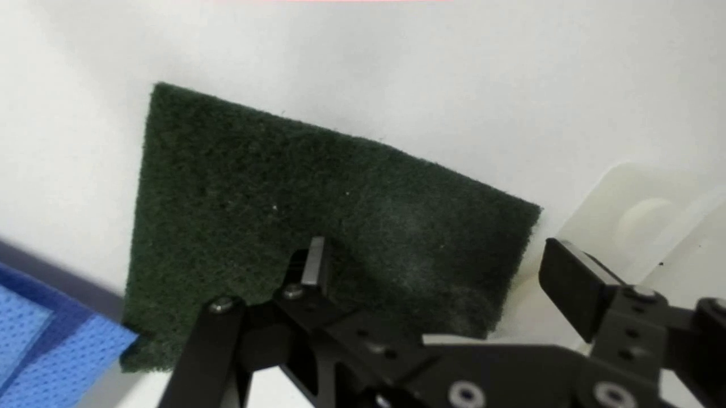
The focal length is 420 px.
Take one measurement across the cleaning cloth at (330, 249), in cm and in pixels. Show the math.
Actual size: about 17.1 cm
Edges: (135, 225), (514, 272)
Size in pixels = sqrt((514 - 135)^2 + (272 - 225)^2) = 382 px
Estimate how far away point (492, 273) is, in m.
0.20
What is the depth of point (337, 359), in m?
0.09
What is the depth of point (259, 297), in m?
0.18
